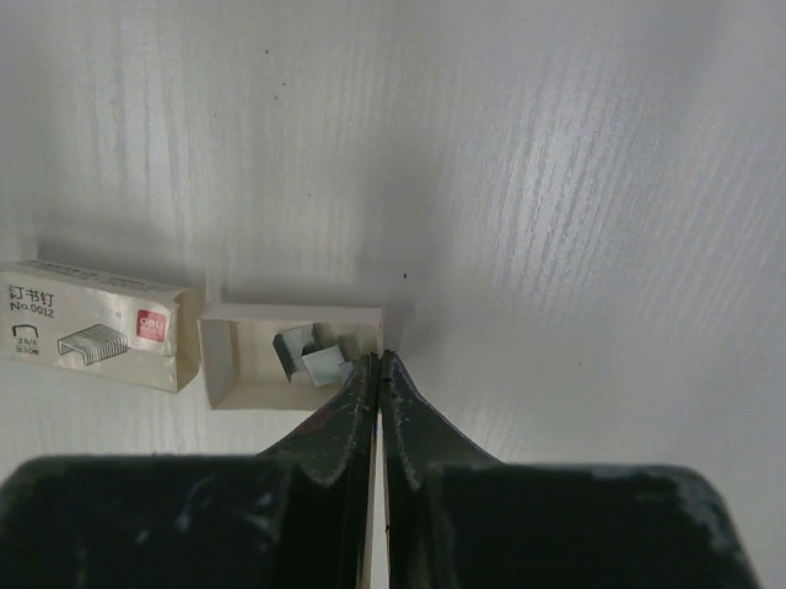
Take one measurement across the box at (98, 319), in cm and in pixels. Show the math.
Real size ≈ 3.0 cm
Opposite edges: (88, 372), (107, 274)
Size in pixels = sqrt((107 - 88)^2 + (372 - 274)^2) = 100 px
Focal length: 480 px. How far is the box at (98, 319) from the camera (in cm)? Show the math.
Depth = focal length * real size / size in pixels = 480 * 3.0 / 100 = 14.4 cm
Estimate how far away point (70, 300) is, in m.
0.139
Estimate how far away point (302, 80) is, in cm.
12.2
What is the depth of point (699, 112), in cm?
11.7
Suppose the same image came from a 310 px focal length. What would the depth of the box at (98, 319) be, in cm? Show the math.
Depth = focal length * real size / size in pixels = 310 * 3.0 / 100 = 9.3 cm
